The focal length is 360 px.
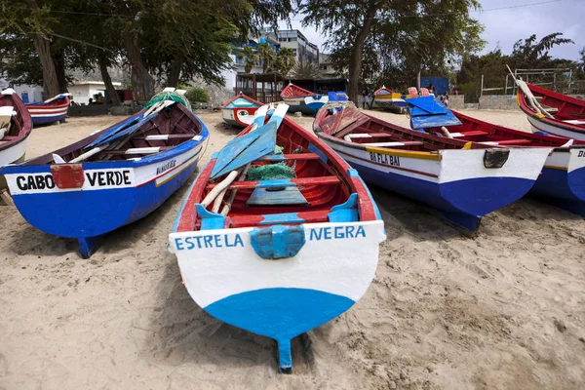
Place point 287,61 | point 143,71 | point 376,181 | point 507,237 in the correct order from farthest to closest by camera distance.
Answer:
point 287,61
point 143,71
point 376,181
point 507,237

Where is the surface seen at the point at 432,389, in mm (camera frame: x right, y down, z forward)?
(920, 1279, 2375)

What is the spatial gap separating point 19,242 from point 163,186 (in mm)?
1849

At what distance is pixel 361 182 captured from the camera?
3.05 meters

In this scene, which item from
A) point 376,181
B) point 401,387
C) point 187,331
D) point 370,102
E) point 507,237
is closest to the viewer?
point 401,387

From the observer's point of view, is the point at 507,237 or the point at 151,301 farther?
the point at 507,237

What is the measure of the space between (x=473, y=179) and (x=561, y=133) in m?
4.15

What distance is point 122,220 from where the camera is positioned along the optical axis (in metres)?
3.98

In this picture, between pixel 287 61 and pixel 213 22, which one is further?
pixel 287 61

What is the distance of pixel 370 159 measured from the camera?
5.41 metres

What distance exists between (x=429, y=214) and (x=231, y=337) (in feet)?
11.8

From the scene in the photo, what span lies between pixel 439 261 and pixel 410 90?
17.7 ft

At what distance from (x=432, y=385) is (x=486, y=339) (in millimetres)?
718

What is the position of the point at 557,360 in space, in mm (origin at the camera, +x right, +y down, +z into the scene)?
(1904, 1189, 2598)

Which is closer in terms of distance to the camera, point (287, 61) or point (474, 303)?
point (474, 303)

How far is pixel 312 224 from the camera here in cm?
215

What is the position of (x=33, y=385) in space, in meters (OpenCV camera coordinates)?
(-1.74, 1.28, 2.43)

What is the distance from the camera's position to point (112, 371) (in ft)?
8.34

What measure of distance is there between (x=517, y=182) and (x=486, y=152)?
0.62 meters

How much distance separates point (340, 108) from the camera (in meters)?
8.31

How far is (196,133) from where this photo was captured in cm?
692

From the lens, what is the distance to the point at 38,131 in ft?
40.2

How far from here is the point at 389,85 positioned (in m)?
28.0
